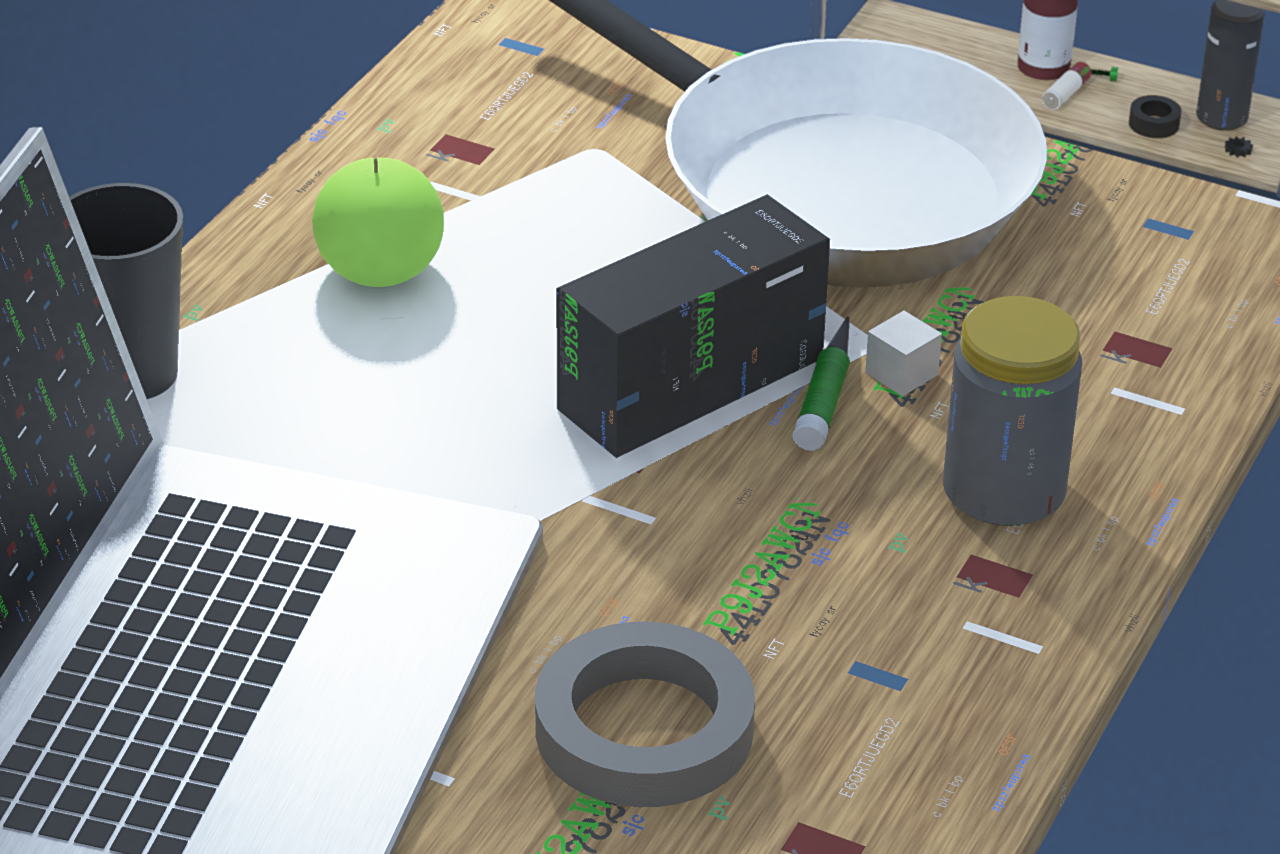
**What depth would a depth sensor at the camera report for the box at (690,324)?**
around 6.0 feet

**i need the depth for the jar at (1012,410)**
around 5.7 feet

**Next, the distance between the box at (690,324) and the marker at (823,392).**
around 0.3 feet

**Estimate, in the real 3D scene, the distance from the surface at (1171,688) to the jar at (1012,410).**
around 3.1 feet

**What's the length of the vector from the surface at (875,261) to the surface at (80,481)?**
around 1.7 feet

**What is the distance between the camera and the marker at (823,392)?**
around 6.1 feet

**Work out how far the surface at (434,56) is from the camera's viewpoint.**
around 7.2 feet

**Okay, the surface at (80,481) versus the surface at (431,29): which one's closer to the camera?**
the surface at (80,481)

